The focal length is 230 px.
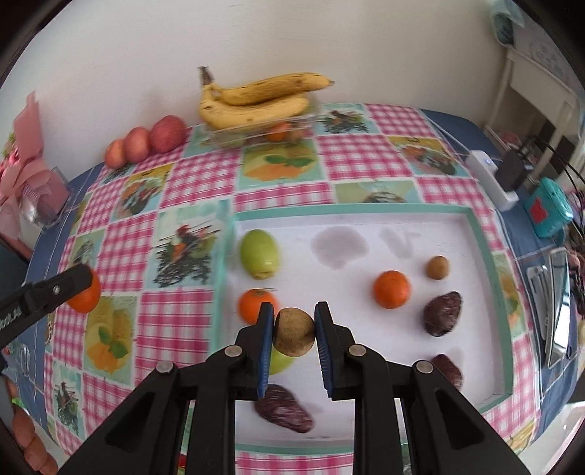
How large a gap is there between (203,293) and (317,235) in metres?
0.138

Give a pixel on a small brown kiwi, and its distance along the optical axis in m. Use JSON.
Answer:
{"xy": [294, 331], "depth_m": 0.107}

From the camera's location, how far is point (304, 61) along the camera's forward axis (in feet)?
1.026

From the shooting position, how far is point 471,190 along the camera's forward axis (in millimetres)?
244

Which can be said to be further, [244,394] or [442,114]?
[442,114]

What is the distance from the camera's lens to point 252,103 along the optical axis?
299 millimetres

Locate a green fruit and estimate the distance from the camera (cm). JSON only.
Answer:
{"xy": [260, 254], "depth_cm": 19.7}

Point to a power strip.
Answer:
(490, 175)

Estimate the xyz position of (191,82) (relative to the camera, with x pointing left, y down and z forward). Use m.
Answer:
(0.200, -0.340, 0.322)

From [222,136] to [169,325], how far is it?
266 mm

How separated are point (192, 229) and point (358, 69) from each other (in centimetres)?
42.6

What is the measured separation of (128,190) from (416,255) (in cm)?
45.5

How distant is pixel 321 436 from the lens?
0.145 meters

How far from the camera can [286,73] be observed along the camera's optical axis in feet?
1.093

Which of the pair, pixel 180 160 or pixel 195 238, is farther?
pixel 180 160

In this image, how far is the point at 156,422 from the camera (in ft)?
0.133

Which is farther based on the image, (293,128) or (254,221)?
(293,128)

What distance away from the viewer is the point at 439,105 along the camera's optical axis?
362mm

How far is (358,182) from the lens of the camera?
0.868 ft

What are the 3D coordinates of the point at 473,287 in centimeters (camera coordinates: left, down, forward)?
(-20.4, 4.1, 18.9)
